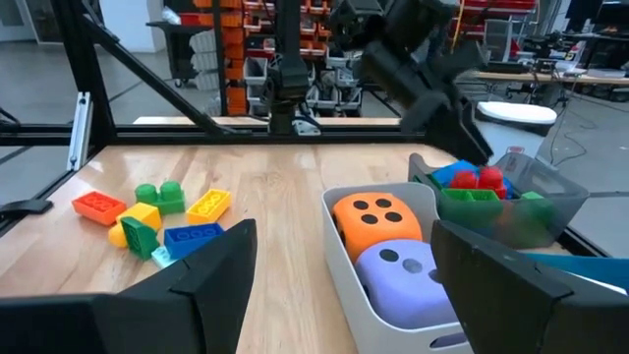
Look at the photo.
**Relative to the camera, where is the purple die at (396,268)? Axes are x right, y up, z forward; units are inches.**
[2.6, -2.9, 10.1]

